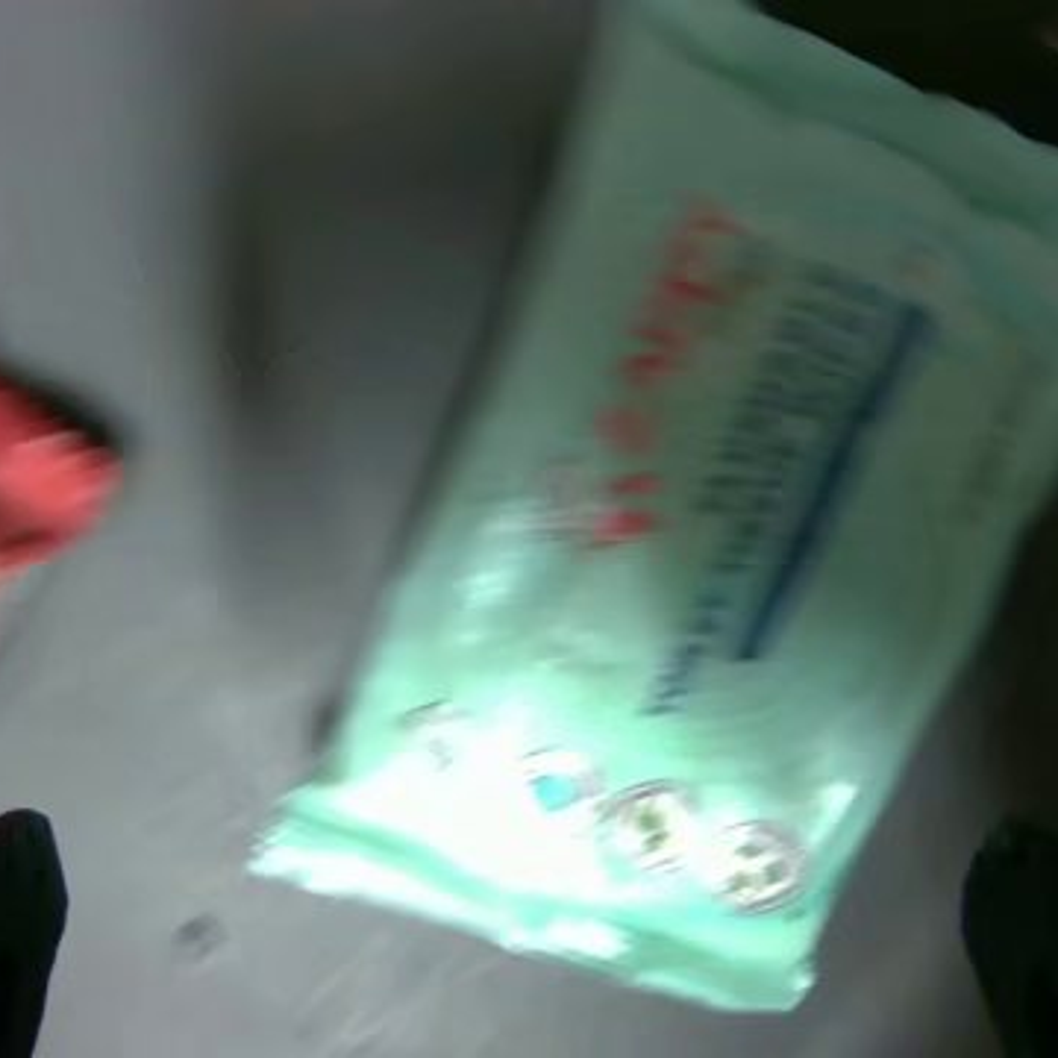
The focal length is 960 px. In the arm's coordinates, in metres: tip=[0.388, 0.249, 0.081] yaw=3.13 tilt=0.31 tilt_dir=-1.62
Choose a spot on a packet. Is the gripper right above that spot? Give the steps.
Packet: pixel (847, 295)
Where the gripper would land: (496, 726)
Error right in the picture: about 0.044 m
Error up in the picture: about 0.059 m
Picture right, in the arm's axes = (cos(yaw), sin(yaw)) = (cos(3.13), sin(3.13)) = (-1.000, 0.012)
Picture up, in the arm's axes = (-sin(yaw), cos(yaw)) = (-0.012, -1.000)
Move = error right * picture right + error up * picture up = 0.044 * (-1.000, 0.012) + 0.059 * (-0.012, -1.000) = (-0.045, -0.058) m
New position = tip + move = (0.388, 0.249) + (-0.045, -0.058) = (0.343, 0.191) m
Length of the move = sqrt((-0.045)^2 + (-0.058)^2) = 0.073 m
Lined up (within 0.02 m)? 0.073 >= 0.02, so no
